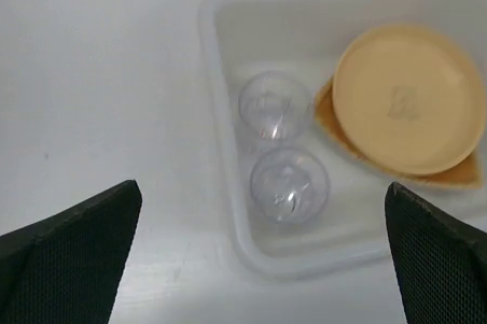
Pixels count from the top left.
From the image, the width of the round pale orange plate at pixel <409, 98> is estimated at 0.201 metres.
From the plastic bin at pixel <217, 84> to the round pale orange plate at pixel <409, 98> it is 0.276 metres.
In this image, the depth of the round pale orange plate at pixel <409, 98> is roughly 0.561 metres.
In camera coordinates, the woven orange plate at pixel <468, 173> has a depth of 0.512 metres.
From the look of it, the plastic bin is 0.417 metres from the camera.
